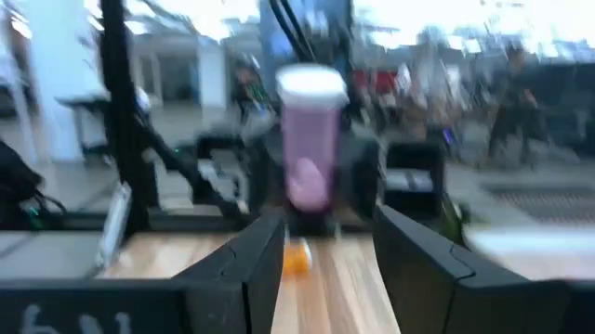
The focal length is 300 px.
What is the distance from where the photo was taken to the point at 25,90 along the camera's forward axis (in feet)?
11.642

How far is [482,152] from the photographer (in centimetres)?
434.9

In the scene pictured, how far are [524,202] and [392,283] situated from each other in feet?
12.195

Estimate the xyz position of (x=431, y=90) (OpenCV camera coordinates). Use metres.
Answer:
(1.899, -1.144, 4.379)

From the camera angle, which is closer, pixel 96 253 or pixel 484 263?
pixel 484 263

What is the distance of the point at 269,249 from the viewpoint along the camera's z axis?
3.20 inches

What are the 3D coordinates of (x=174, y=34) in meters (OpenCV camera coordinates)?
(-1.642, -1.731, 3.860)

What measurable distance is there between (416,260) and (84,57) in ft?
14.595

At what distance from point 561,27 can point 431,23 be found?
63.57 inches

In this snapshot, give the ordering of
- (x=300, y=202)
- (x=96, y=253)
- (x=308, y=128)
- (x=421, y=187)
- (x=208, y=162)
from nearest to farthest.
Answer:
(x=308, y=128) < (x=300, y=202) < (x=421, y=187) < (x=208, y=162) < (x=96, y=253)

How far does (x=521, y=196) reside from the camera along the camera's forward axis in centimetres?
322.9

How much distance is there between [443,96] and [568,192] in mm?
1898

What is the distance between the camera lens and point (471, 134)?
14.260 ft

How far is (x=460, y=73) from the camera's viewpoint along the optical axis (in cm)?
424.5

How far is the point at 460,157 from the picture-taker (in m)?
4.362

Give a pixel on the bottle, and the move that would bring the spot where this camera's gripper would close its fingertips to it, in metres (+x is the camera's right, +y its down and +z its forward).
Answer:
(309, 149), offset (-0.007, -0.027, 0.023)

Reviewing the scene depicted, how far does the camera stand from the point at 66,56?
11.175 feet

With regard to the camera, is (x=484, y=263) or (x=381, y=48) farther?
(x=381, y=48)
